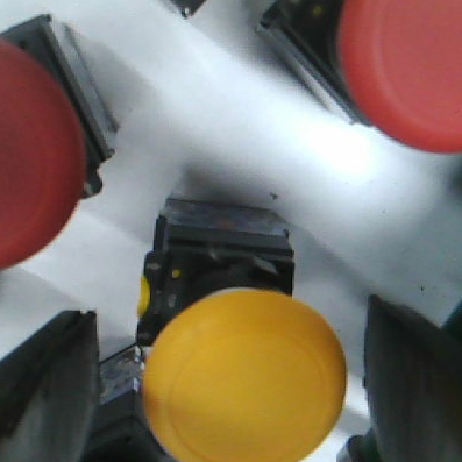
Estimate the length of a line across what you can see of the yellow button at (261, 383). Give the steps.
True span ~ 3.7 cm
Edges: (144, 383), (345, 383)
Span in pixels = 345 - 144 = 201 px
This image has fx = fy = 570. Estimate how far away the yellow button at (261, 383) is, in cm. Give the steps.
Distance from the camera = focal length * true span / span in pixels = 570 * 3.7 / 201 = 10.5 cm
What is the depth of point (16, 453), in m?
0.081
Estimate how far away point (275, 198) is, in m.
0.177
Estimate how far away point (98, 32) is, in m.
0.156
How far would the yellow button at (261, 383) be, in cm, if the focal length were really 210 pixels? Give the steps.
Distance from the camera = focal length * true span / span in pixels = 210 * 3.7 / 201 = 3.9 cm
